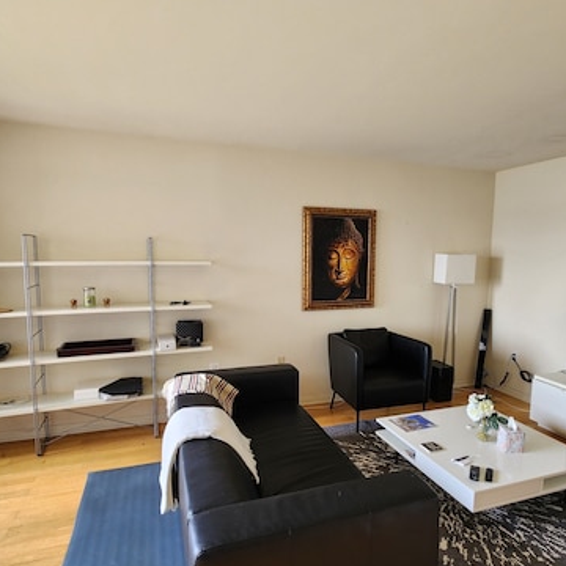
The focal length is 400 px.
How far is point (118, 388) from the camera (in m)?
3.150
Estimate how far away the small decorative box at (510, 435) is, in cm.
243.9
